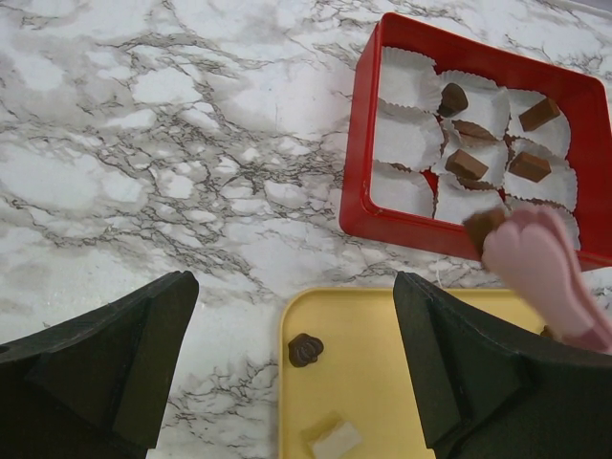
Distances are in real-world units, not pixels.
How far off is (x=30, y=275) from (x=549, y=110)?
500 millimetres

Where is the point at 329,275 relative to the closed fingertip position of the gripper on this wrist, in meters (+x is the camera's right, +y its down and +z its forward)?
(0.024, 0.017, 0.174)

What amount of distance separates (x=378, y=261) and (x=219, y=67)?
9.31 inches

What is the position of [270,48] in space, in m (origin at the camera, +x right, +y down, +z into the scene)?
(-0.039, -0.187, 0.375)

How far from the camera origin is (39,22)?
32.8 cm

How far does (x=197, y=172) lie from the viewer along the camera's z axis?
1.055 ft

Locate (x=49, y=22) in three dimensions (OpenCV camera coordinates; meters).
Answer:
(-0.232, -0.189, 0.330)

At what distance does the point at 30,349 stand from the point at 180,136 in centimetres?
28.2

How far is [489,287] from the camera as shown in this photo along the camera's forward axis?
356 mm

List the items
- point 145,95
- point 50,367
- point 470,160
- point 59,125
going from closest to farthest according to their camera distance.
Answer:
point 50,367, point 59,125, point 145,95, point 470,160

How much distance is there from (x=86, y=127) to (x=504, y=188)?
0.388m

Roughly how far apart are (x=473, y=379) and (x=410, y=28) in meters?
0.355

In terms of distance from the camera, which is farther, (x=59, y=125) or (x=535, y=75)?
(x=535, y=75)

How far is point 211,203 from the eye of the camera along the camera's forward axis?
1.040 feet

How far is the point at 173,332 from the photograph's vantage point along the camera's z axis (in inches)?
5.08

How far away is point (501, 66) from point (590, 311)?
11.66 inches

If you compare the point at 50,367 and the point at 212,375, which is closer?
the point at 50,367

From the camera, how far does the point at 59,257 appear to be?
279 millimetres

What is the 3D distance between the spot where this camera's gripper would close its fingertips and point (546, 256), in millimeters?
129

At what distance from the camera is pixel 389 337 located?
0.317 m

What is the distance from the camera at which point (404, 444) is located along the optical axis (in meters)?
0.295

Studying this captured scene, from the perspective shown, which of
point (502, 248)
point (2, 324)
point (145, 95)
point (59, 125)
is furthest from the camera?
point (145, 95)

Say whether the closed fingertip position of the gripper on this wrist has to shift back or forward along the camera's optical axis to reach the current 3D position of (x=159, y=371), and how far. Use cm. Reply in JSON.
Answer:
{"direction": "back", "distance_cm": 3.2}

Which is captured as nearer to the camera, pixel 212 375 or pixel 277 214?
pixel 212 375

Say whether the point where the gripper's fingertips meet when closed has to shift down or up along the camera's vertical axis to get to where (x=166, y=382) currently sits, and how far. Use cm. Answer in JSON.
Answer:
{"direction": "down", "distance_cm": 3.0}

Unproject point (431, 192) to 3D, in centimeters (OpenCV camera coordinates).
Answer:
(11.8, -4.0, 35.9)

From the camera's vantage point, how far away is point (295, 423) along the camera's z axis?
0.922 ft
